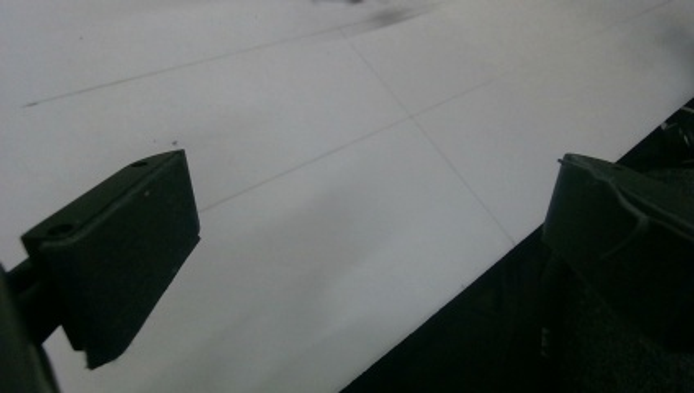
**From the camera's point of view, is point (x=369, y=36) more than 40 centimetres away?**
Nope.

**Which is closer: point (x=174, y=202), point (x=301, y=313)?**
Point (x=174, y=202).

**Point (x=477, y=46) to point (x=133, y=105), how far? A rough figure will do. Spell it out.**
Twenty-seven centimetres.

